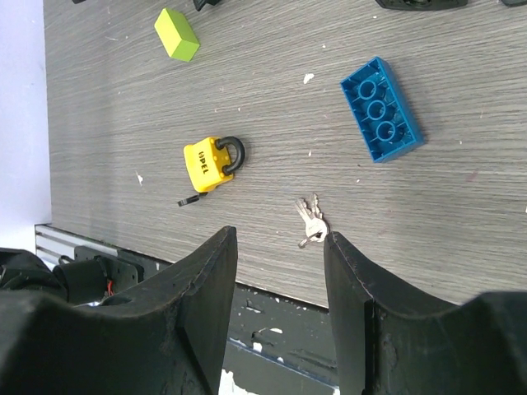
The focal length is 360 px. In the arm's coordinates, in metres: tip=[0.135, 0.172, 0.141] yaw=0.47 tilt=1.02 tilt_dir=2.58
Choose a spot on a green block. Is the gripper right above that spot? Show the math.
Green block: pixel (179, 40)
Where the gripper would land: (402, 214)
Offset right in the image ≈ -0.223 m
Offset up in the image ≈ 0.164 m
Image right, in the arm's axes = (cos(yaw), sin(yaw)) = (cos(0.47), sin(0.47)) = (0.892, 0.453)
Image up, in the arm's axes = (-sin(yaw), cos(yaw)) = (-0.453, 0.892)
Move = offset right · image right + offset up · image up = -0.223 · (0.892, 0.453) + 0.164 · (-0.453, 0.892) = (-0.273, 0.045) m
New position = tip + move = (0.135, 0.172) + (-0.273, 0.045) = (-0.138, 0.217) m
Distance to move = √((-0.273)² + 0.045²) = 0.277 m
Lined up (within 0.02 m)? 0.277 ≥ 0.02, so no
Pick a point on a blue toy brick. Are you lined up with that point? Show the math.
Blue toy brick: pixel (380, 109)
Where the gripper would land: (402, 214)
Offset right in the image ≈ -0.013 m
Offset up in the image ≈ 0.074 m
Image right, in the arm's axes = (cos(yaw), sin(yaw)) = (cos(0.47), sin(0.47)) = (0.892, 0.453)
Image up, in the arm's axes = (-sin(yaw), cos(yaw)) = (-0.453, 0.892)
Move = offset right · image right + offset up · image up = -0.013 · (0.892, 0.453) + 0.074 · (-0.453, 0.892) = (-0.045, 0.060) m
New position = tip + move = (0.135, 0.172) + (-0.045, 0.060) = (0.090, 0.232) m
Distance to move = √((-0.045)² + 0.060²) = 0.075 m
Lined up (within 0.02 m)? 0.075 ≥ 0.02, so no
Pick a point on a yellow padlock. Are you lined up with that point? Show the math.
Yellow padlock: pixel (211, 166)
Where the gripper would land: (402, 214)
Offset right in the image ≈ -0.176 m
Offset up in the image ≈ 0.036 m
Image right, in the arm's axes = (cos(yaw), sin(yaw)) = (cos(0.47), sin(0.47)) = (0.892, 0.453)
Image up, in the arm's axes = (-sin(yaw), cos(yaw)) = (-0.453, 0.892)
Move = offset right · image right + offset up · image up = -0.176 · (0.892, 0.453) + 0.036 · (-0.453, 0.892) = (-0.173, -0.048) m
New position = tip + move = (0.135, 0.172) + (-0.173, -0.048) = (-0.038, 0.124) m
Distance to move = √((-0.173)² + (-0.048)²) = 0.180 m
Lined up (within 0.02 m)? 0.180 ≥ 0.02, so no
